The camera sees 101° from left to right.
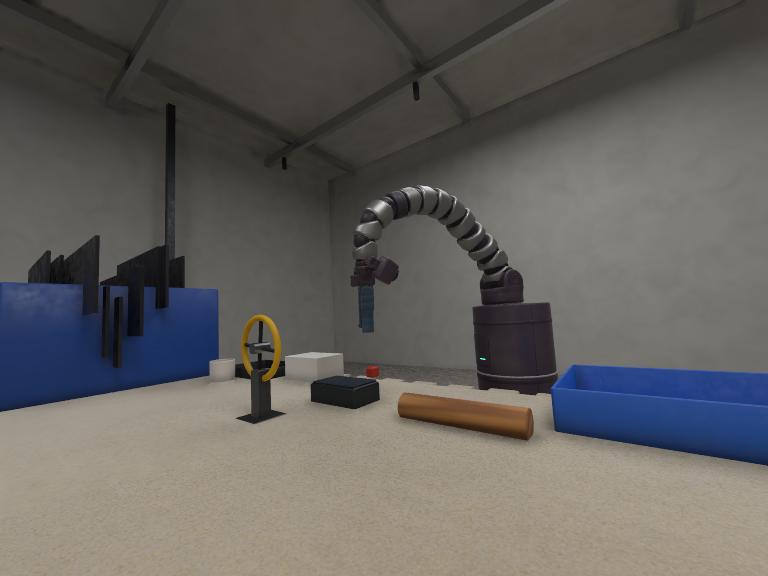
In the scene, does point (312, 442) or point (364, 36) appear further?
point (364, 36)

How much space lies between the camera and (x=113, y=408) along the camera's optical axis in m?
0.97

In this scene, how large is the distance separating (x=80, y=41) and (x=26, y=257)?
8.554 feet

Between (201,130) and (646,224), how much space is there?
23.490ft

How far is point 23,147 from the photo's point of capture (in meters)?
3.92

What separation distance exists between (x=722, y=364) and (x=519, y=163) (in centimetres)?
374.0

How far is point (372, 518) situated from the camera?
0.38 meters

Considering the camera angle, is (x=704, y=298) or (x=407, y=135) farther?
(x=407, y=135)

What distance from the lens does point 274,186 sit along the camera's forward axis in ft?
22.20

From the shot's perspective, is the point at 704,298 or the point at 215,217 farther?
the point at 215,217

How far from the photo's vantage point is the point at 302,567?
0.31m

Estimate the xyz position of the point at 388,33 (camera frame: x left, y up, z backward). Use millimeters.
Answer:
(-53, 2989, -3731)

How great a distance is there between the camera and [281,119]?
216.76 inches

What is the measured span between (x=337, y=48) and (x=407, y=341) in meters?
4.90

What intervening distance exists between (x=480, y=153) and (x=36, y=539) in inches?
247.16

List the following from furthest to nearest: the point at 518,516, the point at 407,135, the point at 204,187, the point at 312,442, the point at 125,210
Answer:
the point at 407,135
the point at 204,187
the point at 125,210
the point at 312,442
the point at 518,516

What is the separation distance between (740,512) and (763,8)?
6.21m

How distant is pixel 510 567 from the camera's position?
0.967ft

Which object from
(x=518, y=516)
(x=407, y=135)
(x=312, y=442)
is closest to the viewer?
(x=518, y=516)

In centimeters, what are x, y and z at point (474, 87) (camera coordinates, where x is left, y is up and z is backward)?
(-141.5, 313.4, -496.5)

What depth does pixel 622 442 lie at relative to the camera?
54.7 cm

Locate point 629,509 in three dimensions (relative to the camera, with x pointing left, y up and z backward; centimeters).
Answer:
(-28.5, -25.7, -36.9)

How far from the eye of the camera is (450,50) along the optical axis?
4.00 meters
